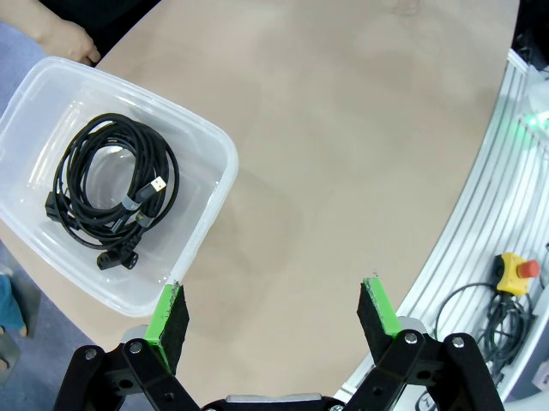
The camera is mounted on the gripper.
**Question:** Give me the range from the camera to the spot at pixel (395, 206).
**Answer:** ~41.2 cm

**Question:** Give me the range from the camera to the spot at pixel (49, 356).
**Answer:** ~114.3 cm

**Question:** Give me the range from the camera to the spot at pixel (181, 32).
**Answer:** ~43.2 cm

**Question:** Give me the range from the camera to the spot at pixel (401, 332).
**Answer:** ~9.8 cm

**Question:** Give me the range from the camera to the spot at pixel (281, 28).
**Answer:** ~44.0 cm

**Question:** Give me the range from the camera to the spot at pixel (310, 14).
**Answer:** ~44.7 cm

